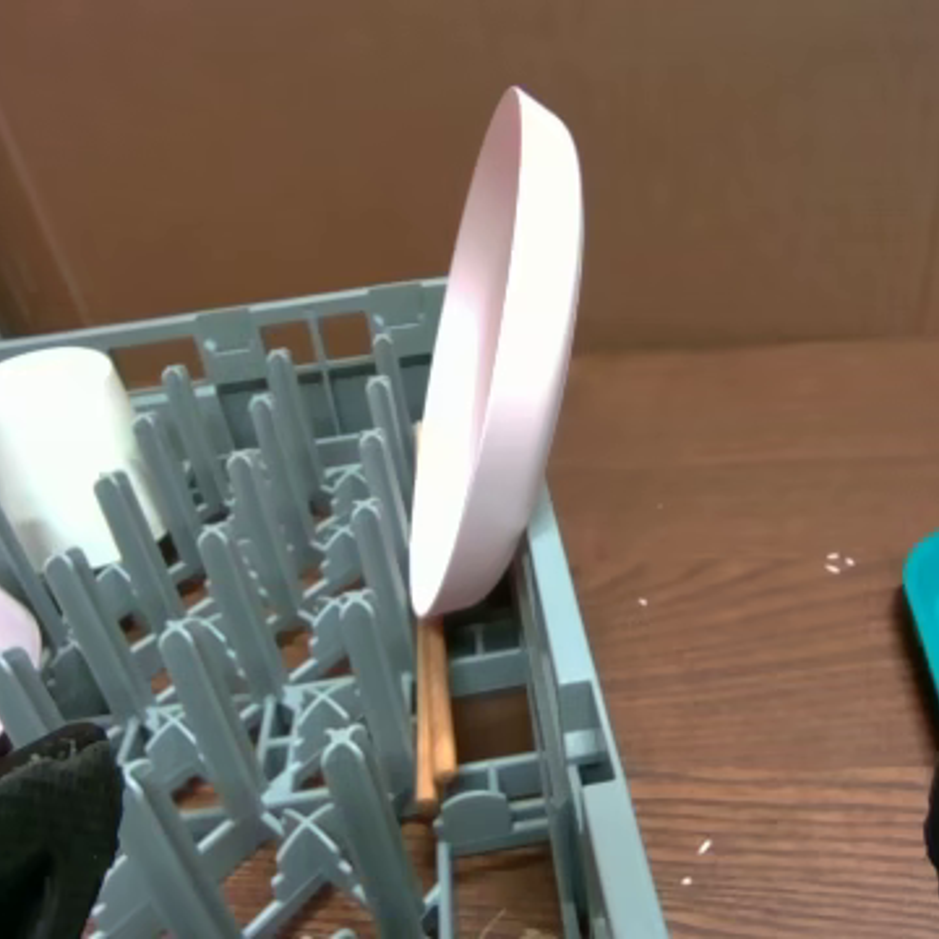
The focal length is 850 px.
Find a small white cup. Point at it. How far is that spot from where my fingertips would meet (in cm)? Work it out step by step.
Where the fingertips would meet: at (522, 772), depth ≈ 9.5 cm
Small white cup: at (48, 400), depth ≈ 35.5 cm
Ahead = object depth - fingertip depth = 35.5 - 9.5 = 26.0 cm
Right of the fingertips ≈ -20.2 cm
Down from the fingertips ≈ -6.4 cm
Straight-line distance = √(ahead² + right² + down²) = √(26.0² + (-20.2)² + (-6.4)²) = 33.5 cm
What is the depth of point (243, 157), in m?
0.60
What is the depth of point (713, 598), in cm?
37.4
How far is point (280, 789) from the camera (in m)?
0.28
